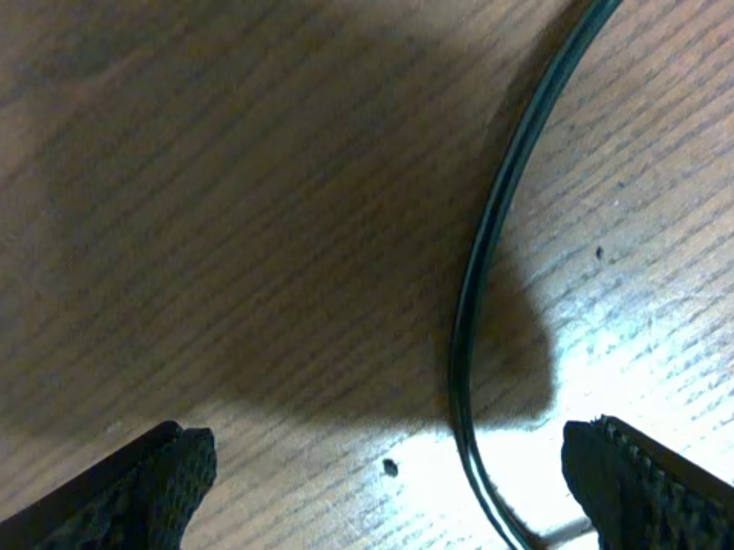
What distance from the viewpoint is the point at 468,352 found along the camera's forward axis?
102 mm

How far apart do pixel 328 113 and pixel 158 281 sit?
4.9cm

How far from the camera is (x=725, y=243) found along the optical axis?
9.7cm

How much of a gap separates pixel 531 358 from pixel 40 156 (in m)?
0.107

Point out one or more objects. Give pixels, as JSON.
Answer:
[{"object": "black cable", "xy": [470, 304]}]

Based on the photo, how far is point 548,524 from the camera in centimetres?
11.2

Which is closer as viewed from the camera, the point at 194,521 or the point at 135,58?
the point at 135,58

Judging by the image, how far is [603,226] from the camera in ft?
0.319

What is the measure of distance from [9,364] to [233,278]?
0.174 ft

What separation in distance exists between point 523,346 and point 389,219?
39 mm

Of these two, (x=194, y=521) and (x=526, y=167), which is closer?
(x=526, y=167)

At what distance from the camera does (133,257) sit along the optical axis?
103 millimetres

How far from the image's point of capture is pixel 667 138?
3.66 inches

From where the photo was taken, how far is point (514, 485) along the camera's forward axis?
0.362 ft

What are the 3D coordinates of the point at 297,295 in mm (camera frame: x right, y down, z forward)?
(-14, 4, 103)

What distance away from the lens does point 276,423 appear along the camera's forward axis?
0.109m

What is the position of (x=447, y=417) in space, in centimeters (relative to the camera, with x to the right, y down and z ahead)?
(1.8, 3.1, 10.8)
